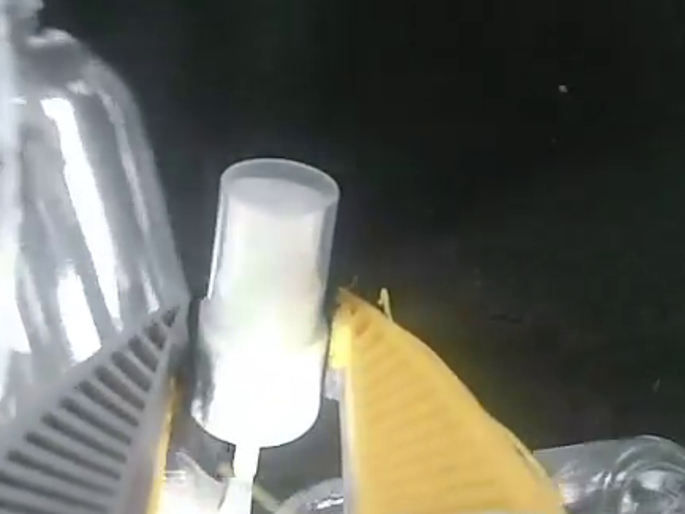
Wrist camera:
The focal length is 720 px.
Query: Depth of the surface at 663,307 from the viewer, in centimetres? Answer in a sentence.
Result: The camera sees the surface at 663,307 at a depth of 16.4 cm.
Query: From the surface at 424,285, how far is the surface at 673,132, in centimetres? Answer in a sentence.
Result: The real-world distance between the surface at 424,285 and the surface at 673,132 is approximately 5.8 cm.
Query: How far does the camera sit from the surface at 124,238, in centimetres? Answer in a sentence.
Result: The distance between the lens and the surface at 124,238 is 15.2 cm.
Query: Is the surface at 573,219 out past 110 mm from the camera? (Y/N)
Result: Y
